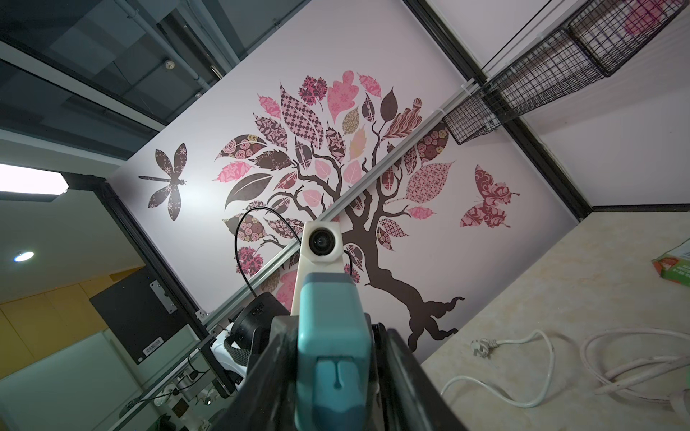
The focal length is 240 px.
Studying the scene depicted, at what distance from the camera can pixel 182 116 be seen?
0.725 metres

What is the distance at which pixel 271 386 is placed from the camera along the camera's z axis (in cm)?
6.9

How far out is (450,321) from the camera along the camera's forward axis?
697mm

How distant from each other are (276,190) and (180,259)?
340 millimetres

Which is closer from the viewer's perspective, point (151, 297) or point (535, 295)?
point (535, 295)

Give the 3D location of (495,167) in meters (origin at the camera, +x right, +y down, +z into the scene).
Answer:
(0.470, -0.103, 0.707)

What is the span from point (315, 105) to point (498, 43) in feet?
1.602

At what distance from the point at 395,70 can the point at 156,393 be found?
116.0 cm

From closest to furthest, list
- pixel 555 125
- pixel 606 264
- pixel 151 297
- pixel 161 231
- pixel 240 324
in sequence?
pixel 240 324, pixel 606 264, pixel 555 125, pixel 161 231, pixel 151 297

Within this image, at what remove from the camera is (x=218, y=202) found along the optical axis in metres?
0.716

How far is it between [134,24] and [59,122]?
113.1 centimetres

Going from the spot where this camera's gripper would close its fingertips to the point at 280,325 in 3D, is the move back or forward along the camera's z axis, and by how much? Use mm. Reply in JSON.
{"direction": "forward", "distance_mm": 50}

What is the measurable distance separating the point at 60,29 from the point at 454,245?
258.2 centimetres

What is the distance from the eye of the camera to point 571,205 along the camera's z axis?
0.679m

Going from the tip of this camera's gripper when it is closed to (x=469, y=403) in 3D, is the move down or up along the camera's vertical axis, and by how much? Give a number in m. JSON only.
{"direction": "down", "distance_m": 0.301}

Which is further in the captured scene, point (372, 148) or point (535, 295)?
point (372, 148)

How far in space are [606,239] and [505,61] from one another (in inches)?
17.60

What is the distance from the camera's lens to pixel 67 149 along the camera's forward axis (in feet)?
6.672

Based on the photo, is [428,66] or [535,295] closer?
[535,295]

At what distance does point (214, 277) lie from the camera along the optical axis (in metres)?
0.709

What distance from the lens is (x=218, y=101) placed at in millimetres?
724

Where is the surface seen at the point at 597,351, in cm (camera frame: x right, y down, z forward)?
(41.6, 21.8, 38.3)

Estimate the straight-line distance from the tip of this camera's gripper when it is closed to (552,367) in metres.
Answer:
0.482

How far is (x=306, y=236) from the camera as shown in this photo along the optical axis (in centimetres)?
20.0

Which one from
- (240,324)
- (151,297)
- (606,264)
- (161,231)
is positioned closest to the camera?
(240,324)

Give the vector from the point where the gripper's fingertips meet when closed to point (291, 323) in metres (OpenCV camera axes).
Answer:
(-0.025, 0.015, 0.048)

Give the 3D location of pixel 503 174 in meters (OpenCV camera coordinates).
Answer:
(0.494, -0.083, 0.706)
